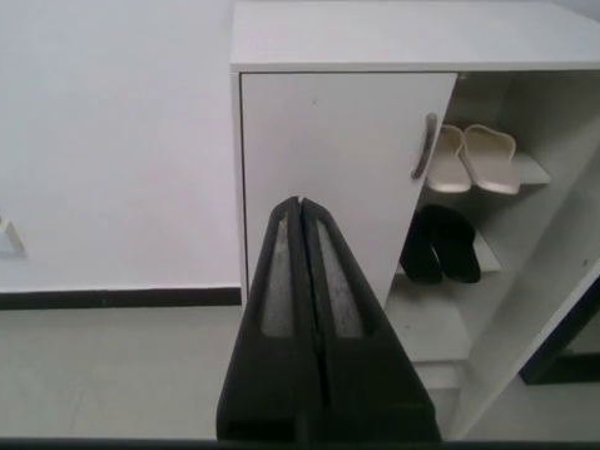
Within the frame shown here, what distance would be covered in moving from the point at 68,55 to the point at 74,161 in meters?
0.201

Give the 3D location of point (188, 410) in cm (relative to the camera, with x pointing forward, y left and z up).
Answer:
(87.4, 24.4, -40.4)

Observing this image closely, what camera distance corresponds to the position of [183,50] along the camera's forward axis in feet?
2.154

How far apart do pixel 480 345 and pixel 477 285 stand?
0.400 ft

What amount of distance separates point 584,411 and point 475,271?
1.659 ft

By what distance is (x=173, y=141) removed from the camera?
753 mm

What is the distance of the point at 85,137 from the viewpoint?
72.9 cm

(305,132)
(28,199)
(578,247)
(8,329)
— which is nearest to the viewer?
(305,132)

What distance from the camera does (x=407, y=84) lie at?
459mm

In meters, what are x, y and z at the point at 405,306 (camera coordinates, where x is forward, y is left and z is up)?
(0.964, -0.238, -0.186)

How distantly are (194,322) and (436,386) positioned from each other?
593 mm

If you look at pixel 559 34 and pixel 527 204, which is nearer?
pixel 559 34

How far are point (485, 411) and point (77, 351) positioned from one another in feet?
3.048

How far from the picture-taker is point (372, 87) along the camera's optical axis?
1.490 ft

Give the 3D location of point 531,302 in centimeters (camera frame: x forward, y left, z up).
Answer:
(71.9, -38.6, -13.0)

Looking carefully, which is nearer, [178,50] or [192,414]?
[178,50]

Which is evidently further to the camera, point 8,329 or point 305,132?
point 8,329

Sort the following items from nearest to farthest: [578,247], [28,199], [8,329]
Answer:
[578,247], [28,199], [8,329]

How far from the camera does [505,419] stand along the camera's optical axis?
94.2 centimetres

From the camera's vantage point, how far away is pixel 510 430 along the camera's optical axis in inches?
36.21

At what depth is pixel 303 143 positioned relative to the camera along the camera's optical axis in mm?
483

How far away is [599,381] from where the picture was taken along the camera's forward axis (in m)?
1.027

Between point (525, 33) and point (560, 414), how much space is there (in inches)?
33.24
